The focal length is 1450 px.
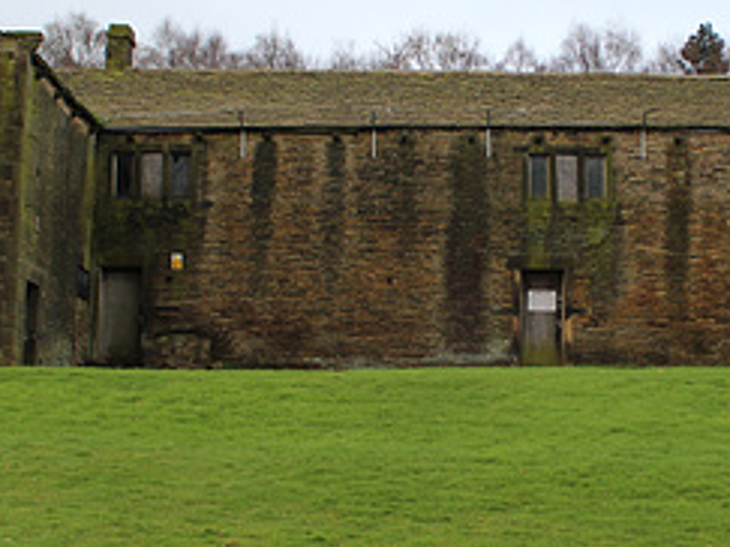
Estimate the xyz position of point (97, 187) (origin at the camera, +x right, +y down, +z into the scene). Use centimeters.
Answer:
(-586, -191, 3280)

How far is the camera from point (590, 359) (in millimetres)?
31011

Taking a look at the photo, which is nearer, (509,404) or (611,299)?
(509,404)

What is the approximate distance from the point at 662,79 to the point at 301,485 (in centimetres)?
2340

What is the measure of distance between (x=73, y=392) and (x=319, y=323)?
37.8ft

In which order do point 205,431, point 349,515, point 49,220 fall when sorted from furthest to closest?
1. point 49,220
2. point 205,431
3. point 349,515

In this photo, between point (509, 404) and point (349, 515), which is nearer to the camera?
point (349, 515)

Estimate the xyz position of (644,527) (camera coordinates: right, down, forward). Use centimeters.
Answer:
(261, 238, 1345)

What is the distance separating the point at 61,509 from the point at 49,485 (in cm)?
101

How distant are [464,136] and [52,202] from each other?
887 centimetres

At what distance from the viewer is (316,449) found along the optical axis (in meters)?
16.8

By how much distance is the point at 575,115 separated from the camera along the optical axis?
32629 mm

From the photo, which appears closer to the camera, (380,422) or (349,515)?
(349,515)

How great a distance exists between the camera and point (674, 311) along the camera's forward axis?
31210 millimetres

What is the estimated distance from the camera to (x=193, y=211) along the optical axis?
106 feet

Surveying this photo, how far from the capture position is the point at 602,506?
14.2m

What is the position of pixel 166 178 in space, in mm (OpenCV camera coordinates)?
(-4359, -2115, 32786)

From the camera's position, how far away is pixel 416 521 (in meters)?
13.8

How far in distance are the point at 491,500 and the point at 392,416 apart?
4.36 meters

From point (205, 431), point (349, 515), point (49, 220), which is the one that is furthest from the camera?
point (49, 220)

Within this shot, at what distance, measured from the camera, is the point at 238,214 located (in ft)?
106

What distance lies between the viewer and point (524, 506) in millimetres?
14256

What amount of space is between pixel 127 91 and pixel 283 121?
218 inches
